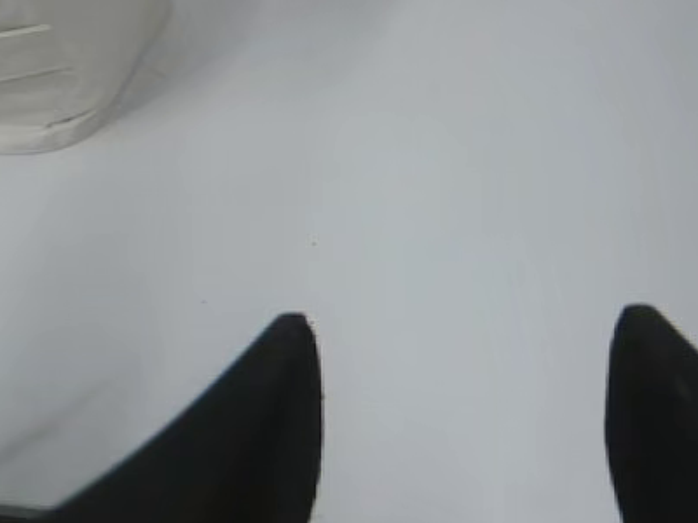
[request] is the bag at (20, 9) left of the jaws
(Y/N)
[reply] Y
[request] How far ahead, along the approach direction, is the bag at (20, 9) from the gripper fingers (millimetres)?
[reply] 266 mm
